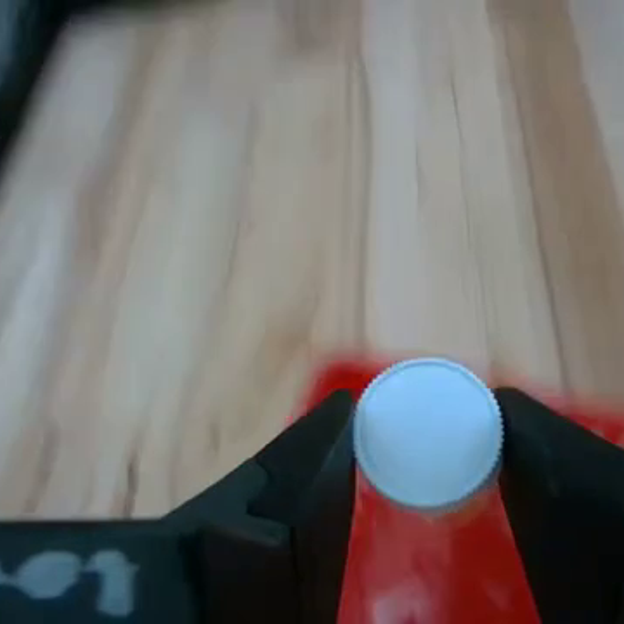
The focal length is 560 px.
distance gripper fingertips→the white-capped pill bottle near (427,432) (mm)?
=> Approximately 14 mm.
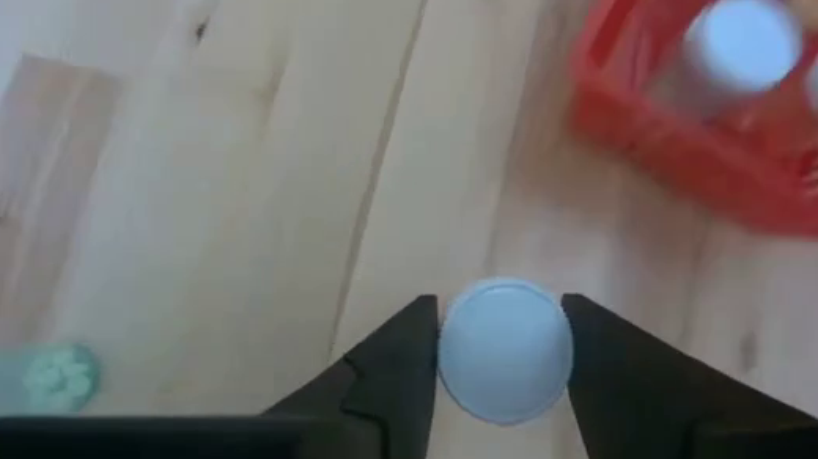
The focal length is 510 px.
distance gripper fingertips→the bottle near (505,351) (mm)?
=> Approximately 16 mm.
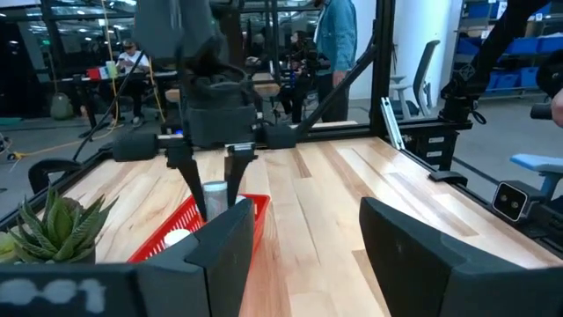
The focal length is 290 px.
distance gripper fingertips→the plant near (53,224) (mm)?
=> Approximately 285 mm.
